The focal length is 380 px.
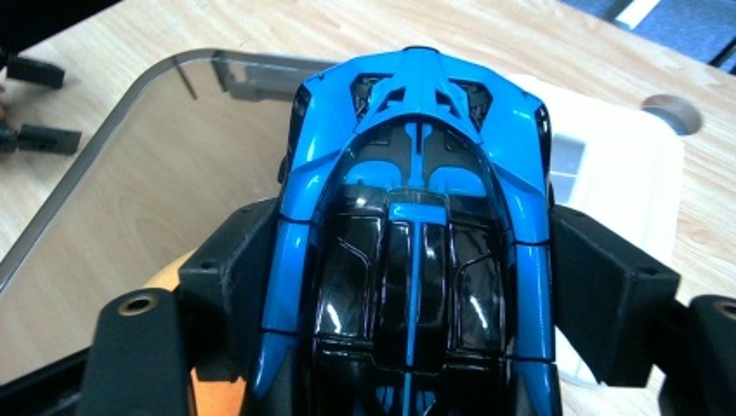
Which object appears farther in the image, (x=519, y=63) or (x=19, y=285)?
(x=519, y=63)

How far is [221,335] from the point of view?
6.7 cm

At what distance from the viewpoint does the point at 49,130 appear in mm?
311

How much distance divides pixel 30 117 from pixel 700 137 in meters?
0.618

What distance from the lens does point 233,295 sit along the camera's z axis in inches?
2.61

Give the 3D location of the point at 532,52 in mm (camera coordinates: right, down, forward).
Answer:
(168, -158, 383)

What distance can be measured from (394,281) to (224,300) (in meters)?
0.033

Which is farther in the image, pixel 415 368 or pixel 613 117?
pixel 613 117

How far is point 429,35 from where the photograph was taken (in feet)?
1.314

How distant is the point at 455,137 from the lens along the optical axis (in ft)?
0.288

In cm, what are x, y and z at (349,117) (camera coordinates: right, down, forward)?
(-0.4, -2.2, 9.1)

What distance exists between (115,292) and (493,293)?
0.291 metres

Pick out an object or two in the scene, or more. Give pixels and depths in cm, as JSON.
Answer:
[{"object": "blue car", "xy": [414, 226], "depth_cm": 8.2}]

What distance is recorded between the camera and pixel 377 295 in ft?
0.259

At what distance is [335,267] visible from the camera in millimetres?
82

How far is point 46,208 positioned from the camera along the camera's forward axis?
31.0 centimetres

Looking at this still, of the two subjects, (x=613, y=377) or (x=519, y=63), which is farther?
(x=519, y=63)

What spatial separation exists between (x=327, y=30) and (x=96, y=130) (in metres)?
0.250
